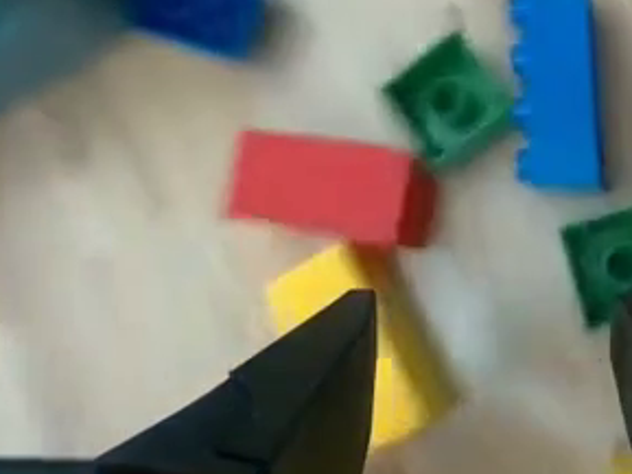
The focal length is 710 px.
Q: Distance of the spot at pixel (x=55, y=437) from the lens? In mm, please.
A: Depth: 303mm.
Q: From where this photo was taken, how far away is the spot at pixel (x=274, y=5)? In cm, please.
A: Its depth is about 27.5cm.
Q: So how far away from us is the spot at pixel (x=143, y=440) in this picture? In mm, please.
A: Estimated at 67mm.
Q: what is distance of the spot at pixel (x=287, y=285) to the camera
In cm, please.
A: Roughly 22.9cm from the viewpoint.
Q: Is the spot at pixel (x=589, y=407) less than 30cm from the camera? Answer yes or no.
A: yes
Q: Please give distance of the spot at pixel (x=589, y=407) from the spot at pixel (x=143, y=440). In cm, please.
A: Approximately 18.4cm.
